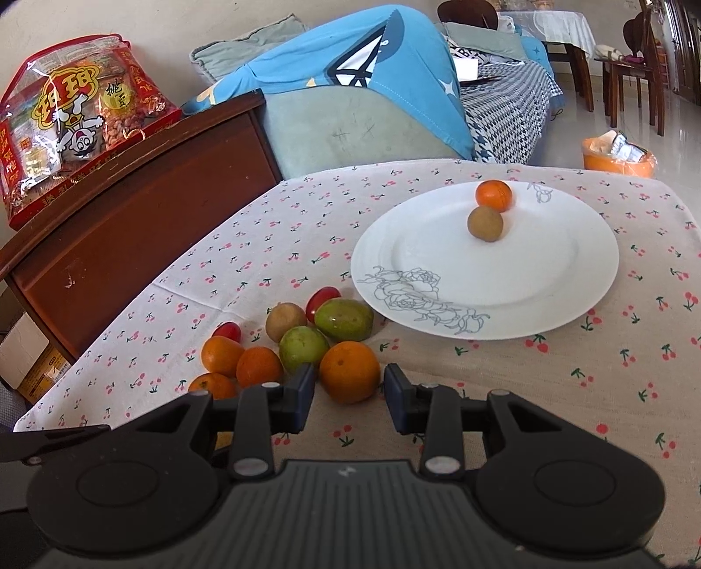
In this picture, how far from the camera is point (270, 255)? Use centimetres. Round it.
Its depth is about 33 centimetres.
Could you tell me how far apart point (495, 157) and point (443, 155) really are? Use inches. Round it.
Roughly 4 inches in a straight line.
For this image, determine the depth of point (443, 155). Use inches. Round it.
It's roughly 15 inches from the lens.
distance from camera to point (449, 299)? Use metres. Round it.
0.20 metres from the camera.
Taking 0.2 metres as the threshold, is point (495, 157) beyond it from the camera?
Yes
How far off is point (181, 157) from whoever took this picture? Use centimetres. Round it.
It's 39 centimetres away.
